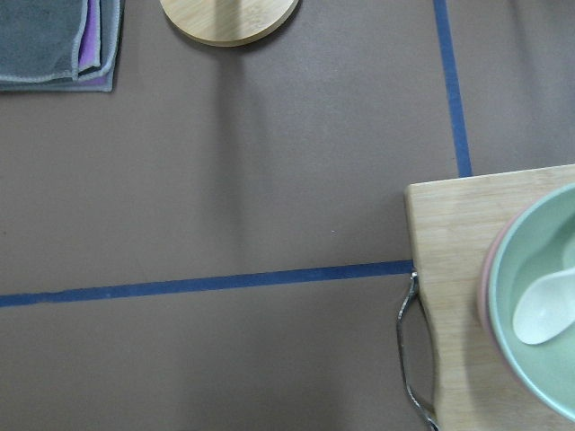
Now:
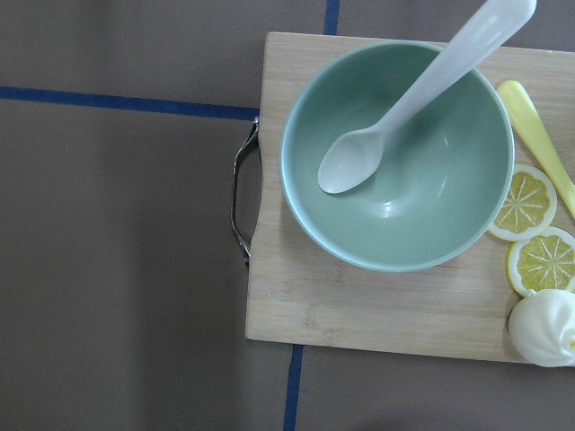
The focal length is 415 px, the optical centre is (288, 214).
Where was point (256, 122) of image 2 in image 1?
[415, 276]
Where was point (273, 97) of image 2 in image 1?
[429, 247]
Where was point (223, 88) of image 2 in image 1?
[368, 245]
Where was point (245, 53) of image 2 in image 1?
[384, 207]
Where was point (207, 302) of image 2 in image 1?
out of view
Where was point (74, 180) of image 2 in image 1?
[225, 369]
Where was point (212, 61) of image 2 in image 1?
[352, 221]
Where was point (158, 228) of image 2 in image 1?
[325, 410]
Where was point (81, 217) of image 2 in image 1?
[237, 411]
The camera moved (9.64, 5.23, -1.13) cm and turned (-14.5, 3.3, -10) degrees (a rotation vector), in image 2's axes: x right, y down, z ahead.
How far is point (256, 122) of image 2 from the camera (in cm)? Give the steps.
Same point in image 1: (415, 276)
Lens distortion: small
Without the rotation = (415, 276) rotated by (14.5, -3.3, 10) degrees = (385, 189)
Disparity in x = 385 - 256 = 129 px
Pixels from centre = 385 - 288 = 97 px
Depth = (focal length * move right - pixels from centre * move ahead) / disparity = (415 * 9.64 - 97 * (-1.13)) / 129 = (4000.6 - (-109.61)) / 129 = 4110.21 / 129 = 31.9 cm
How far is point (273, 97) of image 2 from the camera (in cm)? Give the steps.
Same point in image 1: (429, 247)
Lens distortion: small
Without the rotation = (429, 247) rotated by (14.5, -3.3, 10) degrees = (405, 164)
Disparity in x = 405 - 273 = 132 px
Pixels from centre = 405 - 288 = 117 px
Depth = (focal length * move right - pixels from centre * move ahead) / disparity = (415 * 9.64 - 117 * (-1.13)) / 132 = (4000.6 - (-132.21)) / 132 = 4132.81 / 132 = 31.3 cm
